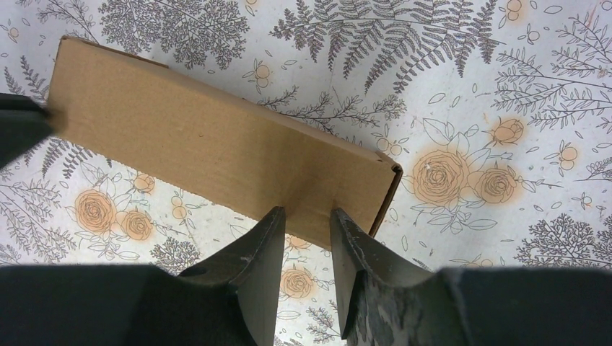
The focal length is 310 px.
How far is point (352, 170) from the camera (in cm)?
14.6
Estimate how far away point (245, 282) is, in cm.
6.4
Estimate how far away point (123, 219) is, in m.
0.270
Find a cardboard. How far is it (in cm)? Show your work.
Location: (162, 122)
Edge pixels: (52, 79), (384, 213)
Size in the image = √((384 - 52)² + (213 - 79)²) = 358 px
Physical size ≈ 17.9 cm
Distance = focal length · physical size / size in the image = 310 · 17.9 / 358 = 15.5 cm
